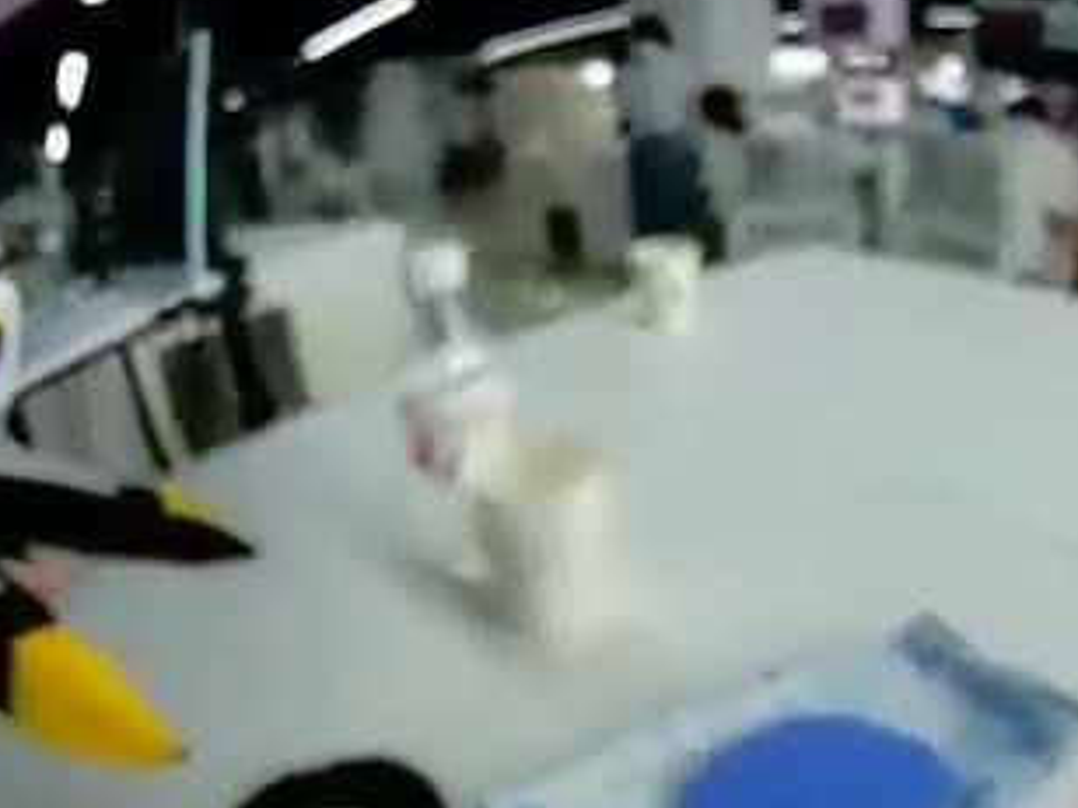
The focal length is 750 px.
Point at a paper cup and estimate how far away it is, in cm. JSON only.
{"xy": [540, 501], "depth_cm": 31.7}
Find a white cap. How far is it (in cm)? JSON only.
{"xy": [439, 260], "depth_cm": 33.4}
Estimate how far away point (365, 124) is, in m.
4.116
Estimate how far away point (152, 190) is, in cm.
61.6
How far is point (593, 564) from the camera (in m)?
0.351
